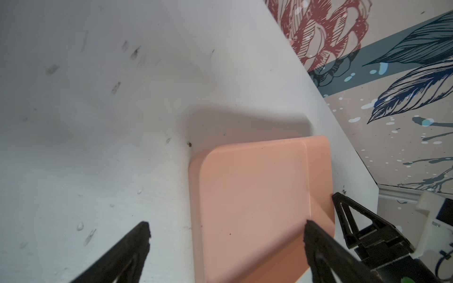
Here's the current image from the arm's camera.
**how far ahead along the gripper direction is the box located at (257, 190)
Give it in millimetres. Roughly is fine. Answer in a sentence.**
Looking down the gripper's axis, the fingertips are behind the box located at (257, 190) by 118 millimeters.

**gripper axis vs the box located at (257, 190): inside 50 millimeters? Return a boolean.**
false

